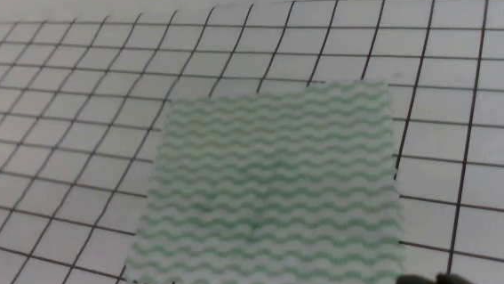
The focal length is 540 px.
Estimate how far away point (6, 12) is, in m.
0.721
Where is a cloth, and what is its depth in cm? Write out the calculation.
Pixel: (274, 196)
Edge pixels: (150, 178), (395, 190)
Size in pixels = sqrt((395 - 150)**2 + (190 - 178)**2) = 245 px
True size ~ 21.2 cm
Distance = focal length * true size / size in pixels = 540 * 21.2 / 245 = 46.7 cm
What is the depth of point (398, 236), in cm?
39.9
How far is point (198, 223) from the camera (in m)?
0.451
